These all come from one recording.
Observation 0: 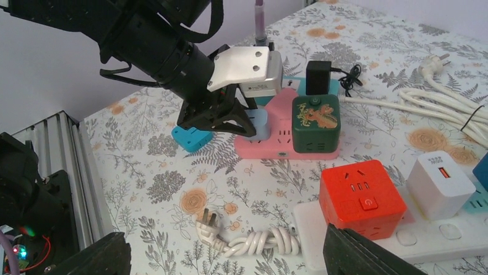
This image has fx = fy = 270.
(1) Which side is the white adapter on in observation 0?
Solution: right
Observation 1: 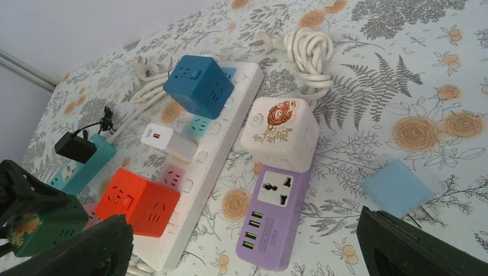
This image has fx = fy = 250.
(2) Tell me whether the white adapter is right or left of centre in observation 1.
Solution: left
